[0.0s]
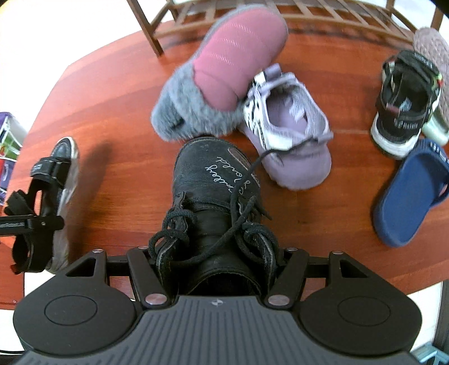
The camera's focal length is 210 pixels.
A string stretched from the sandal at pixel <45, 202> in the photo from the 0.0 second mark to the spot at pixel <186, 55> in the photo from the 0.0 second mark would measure 14.9 inches.
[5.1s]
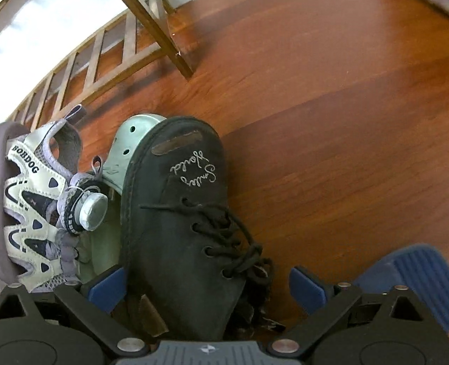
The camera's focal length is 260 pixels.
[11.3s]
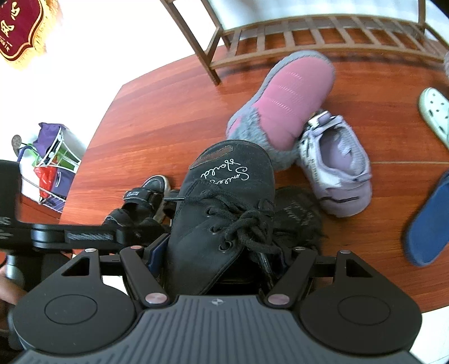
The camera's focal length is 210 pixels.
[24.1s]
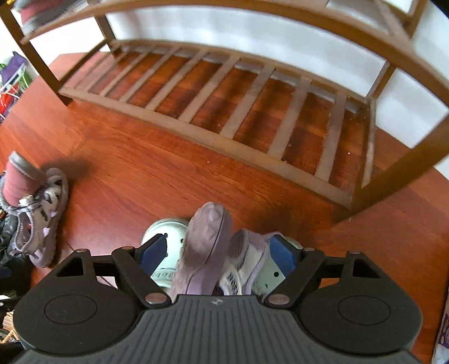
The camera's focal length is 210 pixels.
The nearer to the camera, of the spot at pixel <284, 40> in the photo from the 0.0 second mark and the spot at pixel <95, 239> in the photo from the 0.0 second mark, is the spot at pixel <284, 40> in the photo from the 0.0 second mark.
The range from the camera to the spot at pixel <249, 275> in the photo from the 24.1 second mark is 6.3 inches.
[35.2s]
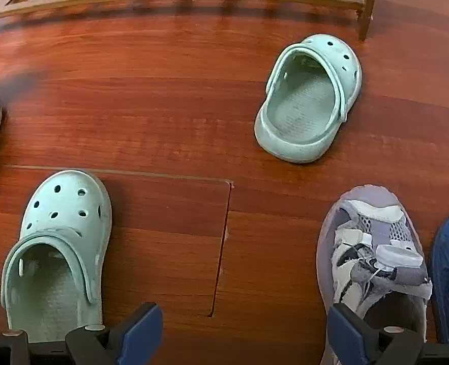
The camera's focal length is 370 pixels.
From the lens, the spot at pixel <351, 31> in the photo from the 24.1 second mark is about 2.6 inches away.
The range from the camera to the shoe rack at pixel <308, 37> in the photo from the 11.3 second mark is 17.1 inches.
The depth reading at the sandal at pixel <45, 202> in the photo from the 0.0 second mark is 8.6 inches.
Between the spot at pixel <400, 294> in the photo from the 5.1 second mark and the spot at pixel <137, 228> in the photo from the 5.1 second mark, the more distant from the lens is the spot at pixel <137, 228> in the photo from the 5.1 second mark.
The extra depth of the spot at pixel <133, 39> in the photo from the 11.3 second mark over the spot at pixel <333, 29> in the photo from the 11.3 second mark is 6.3 inches.
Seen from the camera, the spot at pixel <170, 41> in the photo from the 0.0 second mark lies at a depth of 16.4 inches.
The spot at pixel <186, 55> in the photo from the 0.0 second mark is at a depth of 14.7 inches.
